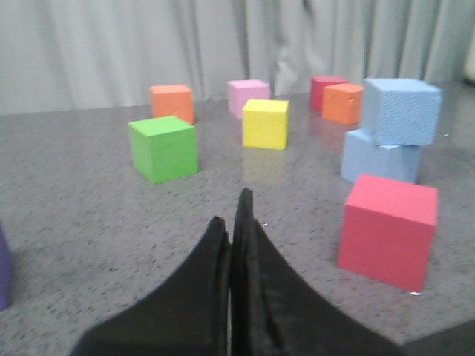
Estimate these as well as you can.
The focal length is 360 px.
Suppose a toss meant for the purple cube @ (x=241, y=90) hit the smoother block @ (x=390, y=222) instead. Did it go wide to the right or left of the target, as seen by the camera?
right
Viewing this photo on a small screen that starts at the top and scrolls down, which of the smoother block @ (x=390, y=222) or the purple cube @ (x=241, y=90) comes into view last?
the smoother block
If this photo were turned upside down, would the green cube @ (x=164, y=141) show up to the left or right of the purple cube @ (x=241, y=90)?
right
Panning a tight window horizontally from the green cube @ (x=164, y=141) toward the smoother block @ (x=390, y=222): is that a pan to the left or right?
right
